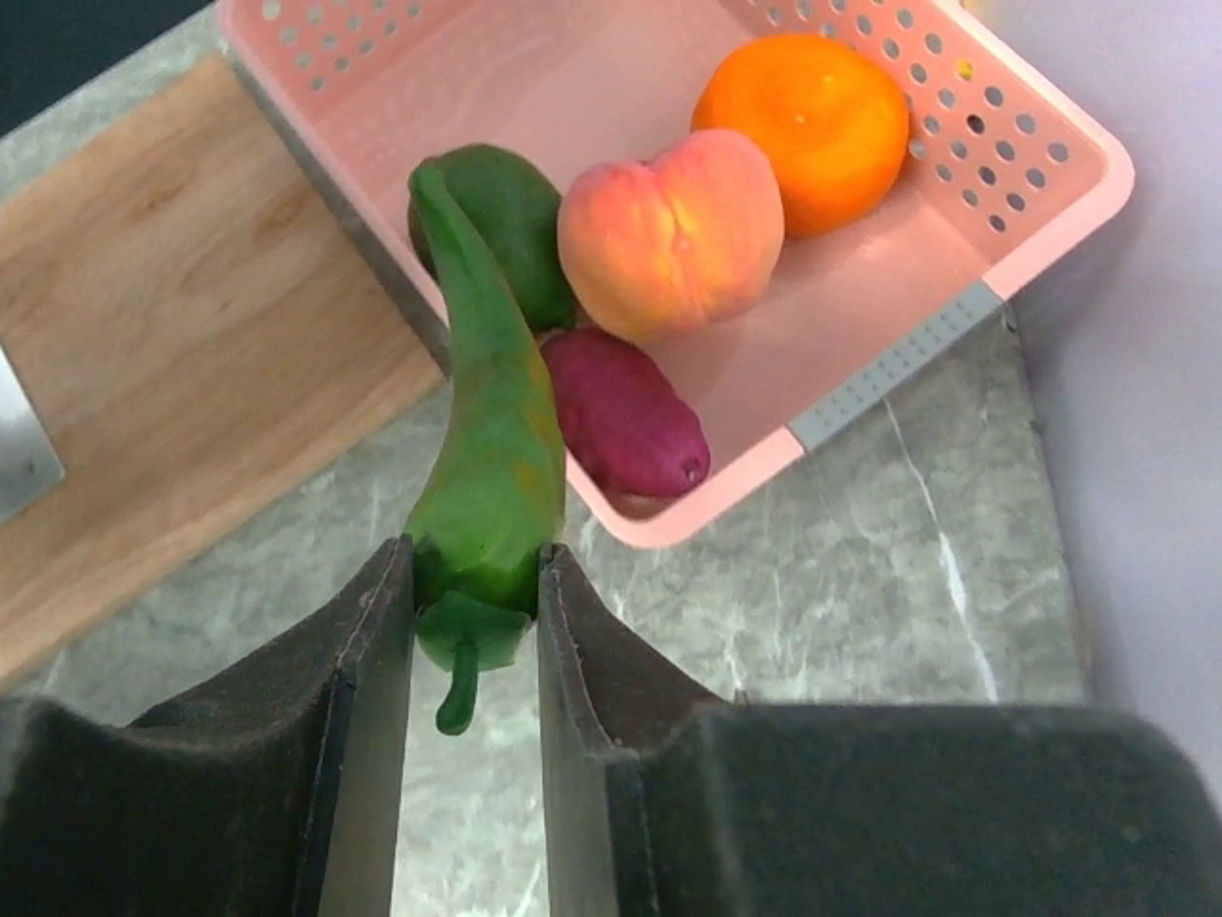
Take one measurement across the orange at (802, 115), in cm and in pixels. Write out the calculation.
True span ~ 8.0 cm
Endpoints: (742, 48), (879, 200)
Apparent span = sqrt((879 - 742)**2 + (200 - 48)**2) = 205 px
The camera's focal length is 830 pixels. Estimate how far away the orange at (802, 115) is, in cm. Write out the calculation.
Depth = focal length * true span / apparent span = 830 * 8.0 / 205 = 32.4 cm
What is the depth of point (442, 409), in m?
0.374
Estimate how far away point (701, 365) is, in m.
0.354
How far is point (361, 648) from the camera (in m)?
0.093
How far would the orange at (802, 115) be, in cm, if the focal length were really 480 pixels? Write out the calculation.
Depth = focal length * true span / apparent span = 480 * 8.0 / 205 = 18.7 cm
